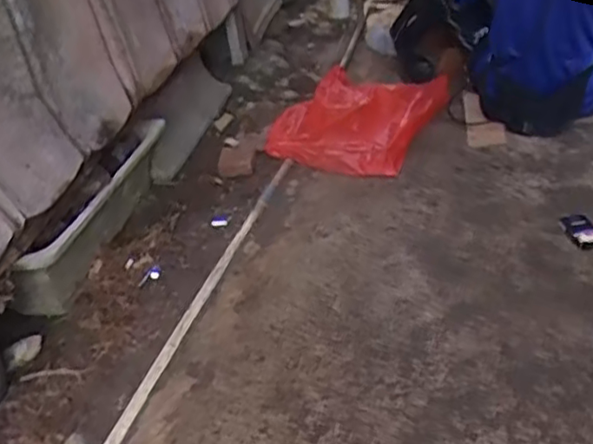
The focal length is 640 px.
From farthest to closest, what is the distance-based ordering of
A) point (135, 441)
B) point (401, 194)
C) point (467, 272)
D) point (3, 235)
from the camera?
point (401, 194) > point (467, 272) > point (135, 441) > point (3, 235)

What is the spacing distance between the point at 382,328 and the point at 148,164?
64.3cm

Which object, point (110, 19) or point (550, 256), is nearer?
point (110, 19)

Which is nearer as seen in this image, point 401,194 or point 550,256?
point 550,256

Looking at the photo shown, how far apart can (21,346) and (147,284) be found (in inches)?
9.45

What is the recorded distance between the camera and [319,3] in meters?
2.02

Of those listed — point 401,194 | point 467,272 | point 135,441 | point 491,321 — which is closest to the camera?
point 135,441

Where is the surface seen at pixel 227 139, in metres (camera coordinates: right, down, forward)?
(-0.173, -0.208, 1.626)

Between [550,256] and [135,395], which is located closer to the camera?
[135,395]

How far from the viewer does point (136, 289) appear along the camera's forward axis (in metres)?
1.21

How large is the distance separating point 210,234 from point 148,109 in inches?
11.02

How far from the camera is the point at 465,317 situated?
1.08m

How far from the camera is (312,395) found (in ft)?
3.24

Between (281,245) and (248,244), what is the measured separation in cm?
6.7

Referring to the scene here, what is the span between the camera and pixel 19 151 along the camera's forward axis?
0.91 meters

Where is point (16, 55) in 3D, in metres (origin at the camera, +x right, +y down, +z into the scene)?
(-0.387, -0.231, 0.918)

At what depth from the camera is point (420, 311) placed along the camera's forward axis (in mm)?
1108

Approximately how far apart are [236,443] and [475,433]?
341 millimetres

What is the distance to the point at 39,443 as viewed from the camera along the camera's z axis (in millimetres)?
967

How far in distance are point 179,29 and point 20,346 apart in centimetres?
64.1

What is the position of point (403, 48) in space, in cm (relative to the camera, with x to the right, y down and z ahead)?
(27.1, -44.0, 162.0)

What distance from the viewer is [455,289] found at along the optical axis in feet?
3.76

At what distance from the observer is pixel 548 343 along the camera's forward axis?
1.04m
